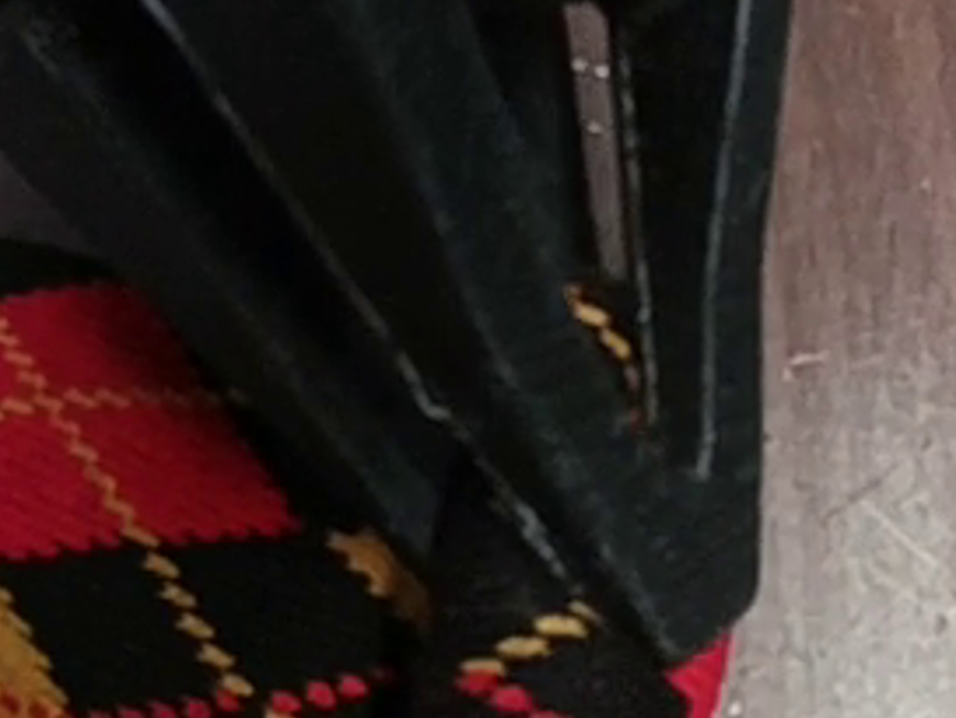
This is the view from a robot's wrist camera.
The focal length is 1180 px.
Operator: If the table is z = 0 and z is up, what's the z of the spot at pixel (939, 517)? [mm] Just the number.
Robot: 0
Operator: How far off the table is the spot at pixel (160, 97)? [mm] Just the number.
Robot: 48
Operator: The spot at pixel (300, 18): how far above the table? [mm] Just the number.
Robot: 71
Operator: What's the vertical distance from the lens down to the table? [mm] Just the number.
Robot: 120
